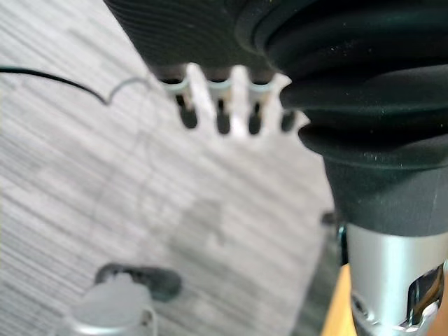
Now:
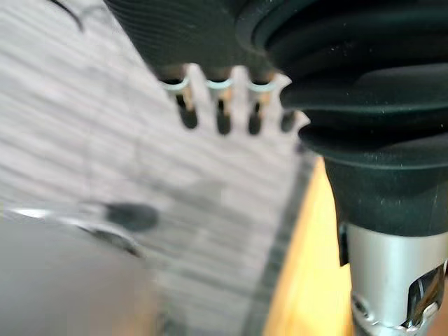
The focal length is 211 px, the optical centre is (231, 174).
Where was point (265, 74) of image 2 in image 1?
on the gripper
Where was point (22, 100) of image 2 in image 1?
[82, 161]
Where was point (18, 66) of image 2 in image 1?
[84, 129]
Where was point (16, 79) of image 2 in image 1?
[80, 141]
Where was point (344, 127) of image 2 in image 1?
on the gripper
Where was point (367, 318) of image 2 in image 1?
on the gripper
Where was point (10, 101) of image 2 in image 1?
[71, 160]
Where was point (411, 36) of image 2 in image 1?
on the gripper
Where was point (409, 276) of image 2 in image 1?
on the gripper
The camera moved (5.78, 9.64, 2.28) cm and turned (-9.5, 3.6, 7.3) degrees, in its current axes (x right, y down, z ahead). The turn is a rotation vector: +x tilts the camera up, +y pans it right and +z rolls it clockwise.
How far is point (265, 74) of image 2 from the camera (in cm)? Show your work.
In image 1: it moves with the camera, so can't triangulate
Depth by eye ≈ 11.2 cm
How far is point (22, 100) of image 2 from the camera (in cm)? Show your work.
In image 1: (82, 161)
Lens distortion: small
Corrected for the turn = (82, 161) rotated by (9.5, -3.6, -7.3) degrees = (56, 145)
Parallax in y = 145 - 100 = 45 px
Pixels from centre = 145 - 174 = -29 px
Depth = (focal length × move down - pixels from centre × move ahead) / parallax = (211 × 9.64 - (-29) × 2.28) / 45 = (2034.04 - (-66.12)) / 45 = 2100.16 / 45 = 46.7 cm
